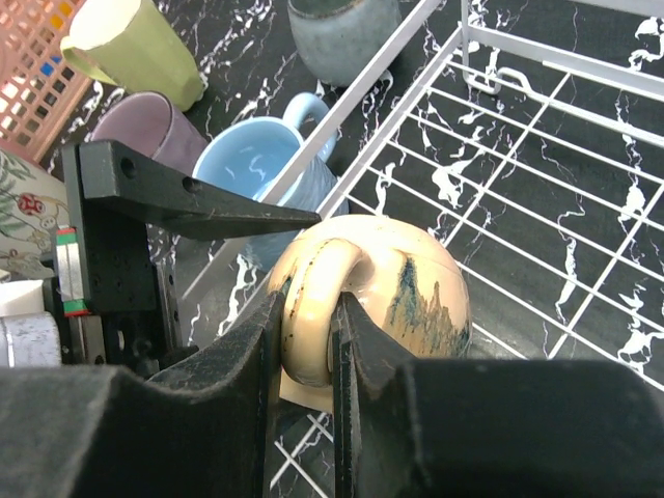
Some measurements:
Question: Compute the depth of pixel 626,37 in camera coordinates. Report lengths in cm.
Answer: roughly 32.3 centimeters

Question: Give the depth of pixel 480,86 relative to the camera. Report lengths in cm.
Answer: roughly 34.4 centimeters

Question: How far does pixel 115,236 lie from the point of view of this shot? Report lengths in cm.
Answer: roughly 15.7 centimeters

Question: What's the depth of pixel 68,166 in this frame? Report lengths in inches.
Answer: roughly 5.5 inches

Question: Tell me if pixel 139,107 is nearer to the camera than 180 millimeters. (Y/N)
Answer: N

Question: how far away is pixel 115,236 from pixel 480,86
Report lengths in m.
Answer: roughly 0.312 meters

